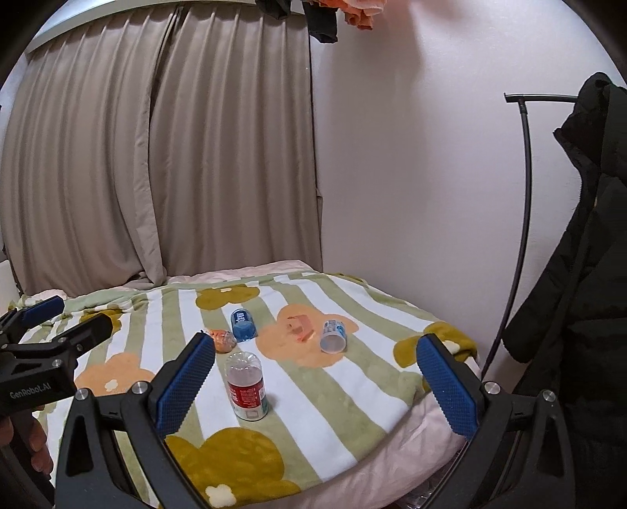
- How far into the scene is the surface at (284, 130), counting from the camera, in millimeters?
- 1241 millimetres
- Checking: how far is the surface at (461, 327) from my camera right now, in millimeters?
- 740 millimetres
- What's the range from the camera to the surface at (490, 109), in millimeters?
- 487 millimetres
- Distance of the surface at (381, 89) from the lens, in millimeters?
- 830 millimetres
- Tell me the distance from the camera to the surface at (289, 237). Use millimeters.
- 1446 millimetres
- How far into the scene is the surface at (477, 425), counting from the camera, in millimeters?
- 51 millimetres
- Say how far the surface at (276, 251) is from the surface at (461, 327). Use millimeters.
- 1101 millimetres
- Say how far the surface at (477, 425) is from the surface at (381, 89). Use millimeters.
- 1152 millimetres
